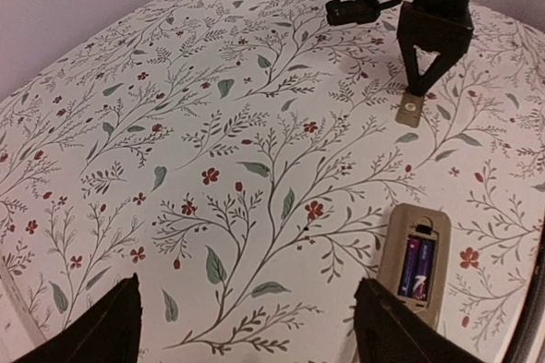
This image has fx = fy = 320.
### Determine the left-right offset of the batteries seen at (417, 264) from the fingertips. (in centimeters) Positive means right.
+11.2

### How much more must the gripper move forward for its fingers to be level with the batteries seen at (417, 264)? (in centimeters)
6.1

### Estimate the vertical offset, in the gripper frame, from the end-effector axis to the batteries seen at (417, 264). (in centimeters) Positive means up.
-6.4

